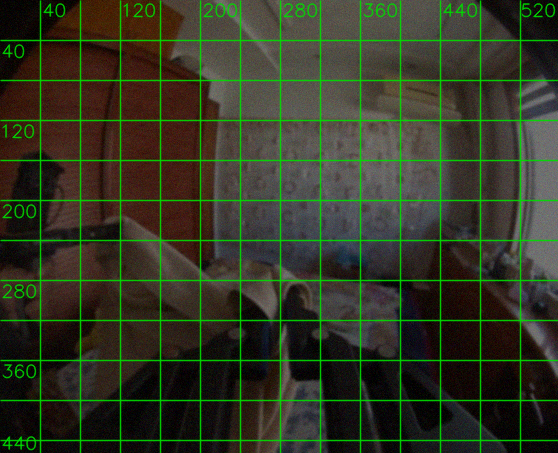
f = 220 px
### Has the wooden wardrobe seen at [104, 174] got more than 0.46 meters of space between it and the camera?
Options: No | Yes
Yes

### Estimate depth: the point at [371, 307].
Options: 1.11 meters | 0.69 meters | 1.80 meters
1.11 meters

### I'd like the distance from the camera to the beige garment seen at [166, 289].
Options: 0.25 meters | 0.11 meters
0.11 meters

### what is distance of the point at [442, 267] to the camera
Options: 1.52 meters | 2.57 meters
1.52 meters

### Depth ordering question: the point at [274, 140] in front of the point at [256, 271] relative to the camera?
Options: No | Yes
No

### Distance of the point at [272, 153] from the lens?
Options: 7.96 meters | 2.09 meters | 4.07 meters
2.09 meters

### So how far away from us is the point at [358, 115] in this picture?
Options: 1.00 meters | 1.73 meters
1.73 meters

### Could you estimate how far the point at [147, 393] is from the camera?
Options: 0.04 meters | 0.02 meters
0.04 meters

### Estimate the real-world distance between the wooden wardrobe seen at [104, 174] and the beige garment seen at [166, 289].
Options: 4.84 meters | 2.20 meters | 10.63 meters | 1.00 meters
1.00 meters

